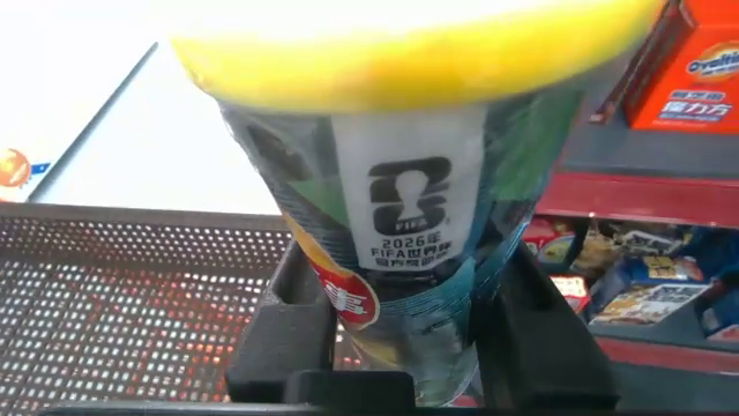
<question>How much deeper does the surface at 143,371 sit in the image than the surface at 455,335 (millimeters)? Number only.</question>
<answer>281</answer>
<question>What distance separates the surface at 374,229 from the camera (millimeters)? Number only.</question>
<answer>50</answer>
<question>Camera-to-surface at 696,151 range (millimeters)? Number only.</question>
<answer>330</answer>
